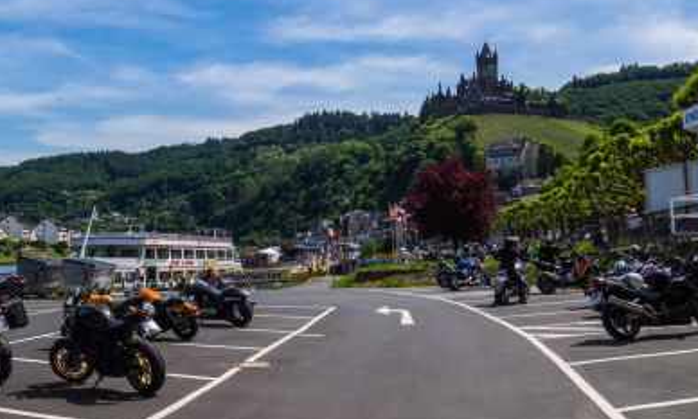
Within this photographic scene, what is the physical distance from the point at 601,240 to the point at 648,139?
22.0 ft

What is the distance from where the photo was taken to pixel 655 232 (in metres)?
31.8

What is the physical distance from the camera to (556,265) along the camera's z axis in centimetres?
2679

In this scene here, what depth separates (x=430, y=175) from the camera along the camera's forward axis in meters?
44.2

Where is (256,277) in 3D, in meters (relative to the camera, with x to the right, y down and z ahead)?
(-7.34, 5.39, 68.10)

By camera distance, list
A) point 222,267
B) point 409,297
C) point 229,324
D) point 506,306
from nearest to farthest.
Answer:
1. point 229,324
2. point 506,306
3. point 409,297
4. point 222,267

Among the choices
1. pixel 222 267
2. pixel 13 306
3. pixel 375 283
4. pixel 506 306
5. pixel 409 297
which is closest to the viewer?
pixel 13 306

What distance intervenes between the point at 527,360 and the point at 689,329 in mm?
4035

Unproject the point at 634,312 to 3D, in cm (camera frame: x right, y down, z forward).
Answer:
(441, 158, 1364)

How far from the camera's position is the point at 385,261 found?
61294 millimetres

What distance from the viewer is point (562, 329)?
624 inches

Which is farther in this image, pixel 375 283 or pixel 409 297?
pixel 375 283

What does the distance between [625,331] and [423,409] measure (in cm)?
616

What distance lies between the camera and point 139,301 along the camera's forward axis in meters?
11.1

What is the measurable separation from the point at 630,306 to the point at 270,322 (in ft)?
26.6

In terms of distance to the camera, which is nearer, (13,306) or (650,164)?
(13,306)

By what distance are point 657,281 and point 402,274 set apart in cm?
2965

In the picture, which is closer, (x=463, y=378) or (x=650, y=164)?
(x=463, y=378)

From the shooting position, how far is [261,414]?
860 centimetres

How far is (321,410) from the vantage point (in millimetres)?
8723

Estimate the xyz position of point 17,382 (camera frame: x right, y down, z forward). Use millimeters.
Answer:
(-4256, 2213, 10967)

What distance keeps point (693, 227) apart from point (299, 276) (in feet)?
154

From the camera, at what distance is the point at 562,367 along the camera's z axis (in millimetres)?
11363
